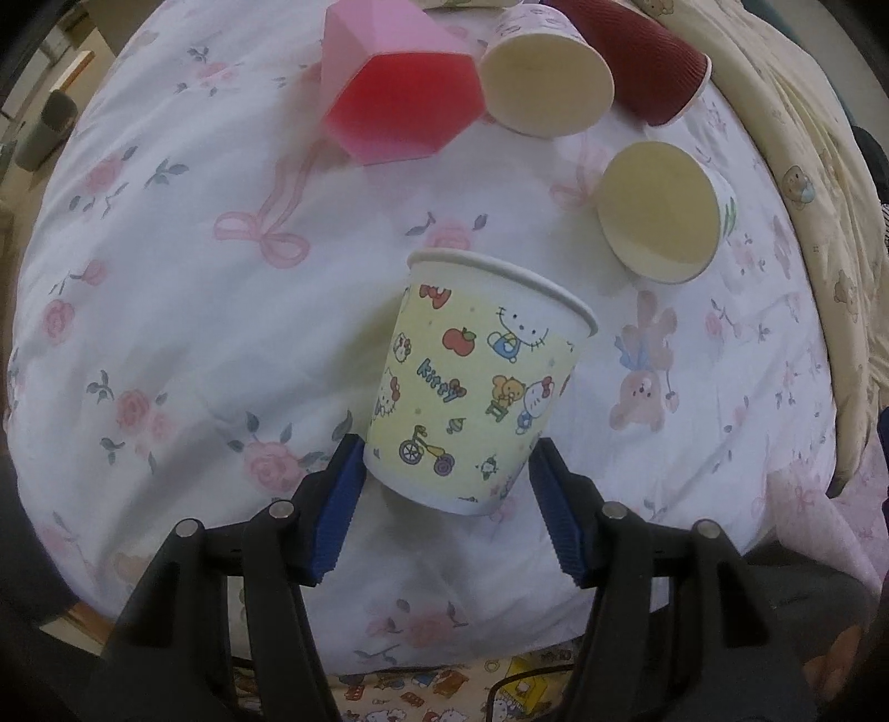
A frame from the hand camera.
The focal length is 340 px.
> How much jaw opening does the cartoon cup @ column 478, row 384 require? I need it in metres.
Around 0.053 m across.
> Tell me which of the small patterned cup @ column 545, row 84 and the pink cup @ column 400, row 95 is more distant from the lens.
That's the small patterned cup.
> Compute the depth of the flowered bedsheet @ column 167, row 289 in camera coordinates. I need it in metres.
Around 0.107 m.
